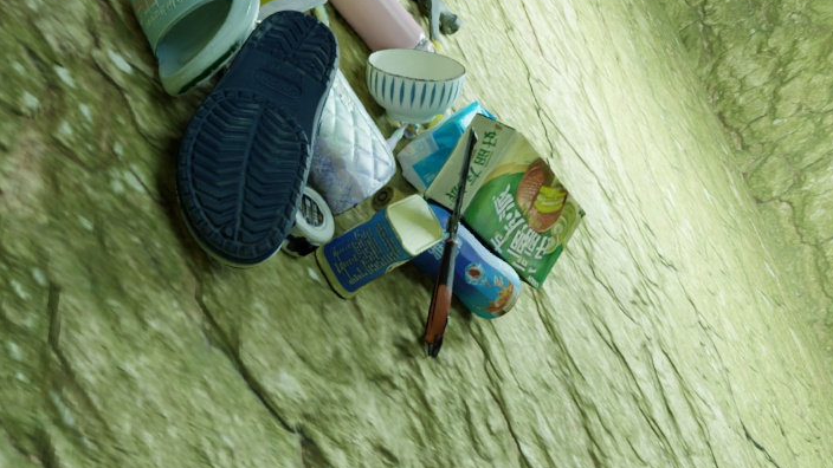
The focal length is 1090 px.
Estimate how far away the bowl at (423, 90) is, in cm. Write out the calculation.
Edges: (366, 79), (464, 79)
Physical size parallel to the image plane ≈ 11.5 cm
Size in pixels = 464 - 366 = 98 px
Depth = focal length * physical size / size in pixels = 1090 * 11.5 / 98 = 127.9 cm
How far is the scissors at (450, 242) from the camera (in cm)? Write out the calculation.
Edges: (476, 134), (429, 356)
Physical size parallel to the image plane ≈ 21.4 cm
Size in pixels = sqrt((476 - 429)^2 + (356 - 134)^2) = 227 px
Depth = focal length * physical size / size in pixels = 1090 * 21.4 / 227 = 102.8 cm
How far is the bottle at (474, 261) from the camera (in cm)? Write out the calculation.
Edges: (427, 204), (520, 289)
Physical size parallel to the image plane ≈ 13.1 cm
Size in pixels = sqrt((520 - 427)^2 + (289 - 204)^2) = 126 px
Depth = focal length * physical size / size in pixels = 1090 * 13.1 / 126 = 113.3 cm
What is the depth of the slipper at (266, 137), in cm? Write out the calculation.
Edges: (288, 10), (216, 259)
Physical size parallel to the image plane ≈ 21.8 cm
Size in pixels = sqrt((288 - 216)^2 + (259 - 10)^2) = 259 px
Depth = focal length * physical size / size in pixels = 1090 * 21.8 / 259 = 91.7 cm
